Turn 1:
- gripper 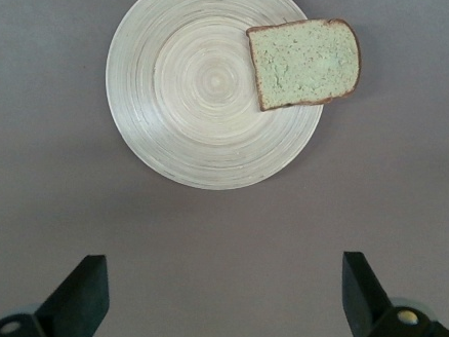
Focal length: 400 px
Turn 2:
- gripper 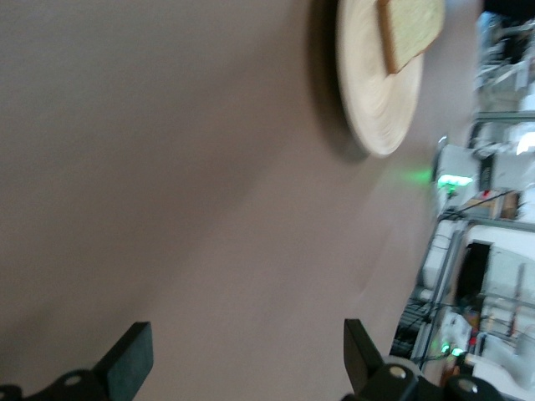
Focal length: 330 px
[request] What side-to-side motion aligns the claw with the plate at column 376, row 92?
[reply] 17.5cm right.
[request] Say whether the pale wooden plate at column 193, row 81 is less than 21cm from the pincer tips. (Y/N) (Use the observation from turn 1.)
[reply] N.
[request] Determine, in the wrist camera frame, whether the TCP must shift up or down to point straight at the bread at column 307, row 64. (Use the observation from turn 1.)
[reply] Up.
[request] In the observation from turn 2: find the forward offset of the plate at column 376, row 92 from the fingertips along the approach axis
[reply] About 35.6cm.
